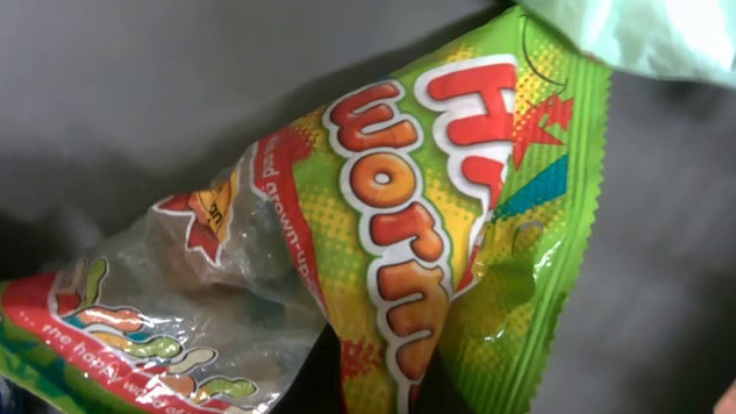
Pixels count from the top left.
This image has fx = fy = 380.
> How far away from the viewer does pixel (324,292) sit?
0.08 m
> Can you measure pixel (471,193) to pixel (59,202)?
0.11 m
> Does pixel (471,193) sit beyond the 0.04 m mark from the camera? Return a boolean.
true
